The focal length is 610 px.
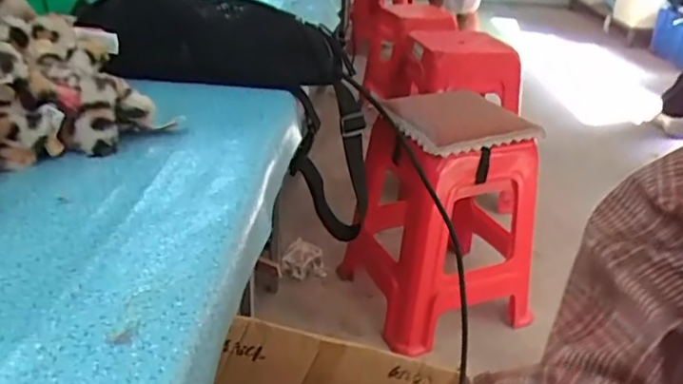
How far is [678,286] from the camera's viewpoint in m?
0.288

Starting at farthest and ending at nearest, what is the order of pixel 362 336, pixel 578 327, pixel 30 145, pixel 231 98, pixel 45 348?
pixel 362 336 > pixel 231 98 > pixel 30 145 > pixel 578 327 > pixel 45 348

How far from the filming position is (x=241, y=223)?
0.378 meters

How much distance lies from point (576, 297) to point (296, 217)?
1.326m

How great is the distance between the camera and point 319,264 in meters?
1.614

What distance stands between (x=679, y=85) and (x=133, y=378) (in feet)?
8.993

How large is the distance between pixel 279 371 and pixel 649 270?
0.738 m

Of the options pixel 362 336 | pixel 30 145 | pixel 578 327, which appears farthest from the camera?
pixel 362 336

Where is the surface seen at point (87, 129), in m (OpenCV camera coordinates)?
(-0.182, -0.045, 0.435)

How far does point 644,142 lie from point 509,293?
1526mm

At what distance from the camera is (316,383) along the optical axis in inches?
38.05

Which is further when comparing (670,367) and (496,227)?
(496,227)

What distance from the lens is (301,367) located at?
95.6 centimetres

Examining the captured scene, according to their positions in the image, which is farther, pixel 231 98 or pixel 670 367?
pixel 231 98

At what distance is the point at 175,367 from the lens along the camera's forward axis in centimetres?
25.8

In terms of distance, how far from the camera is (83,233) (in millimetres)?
346

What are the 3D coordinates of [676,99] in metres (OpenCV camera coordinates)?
(1.401, -0.387, 2.528)

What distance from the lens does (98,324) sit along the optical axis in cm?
27.0

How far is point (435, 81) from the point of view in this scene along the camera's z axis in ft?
5.695

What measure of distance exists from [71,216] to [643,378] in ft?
1.041

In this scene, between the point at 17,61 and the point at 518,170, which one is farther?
the point at 518,170

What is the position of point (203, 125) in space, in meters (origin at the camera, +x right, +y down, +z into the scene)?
(-0.114, -0.054, 0.497)

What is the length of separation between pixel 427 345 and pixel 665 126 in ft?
6.022
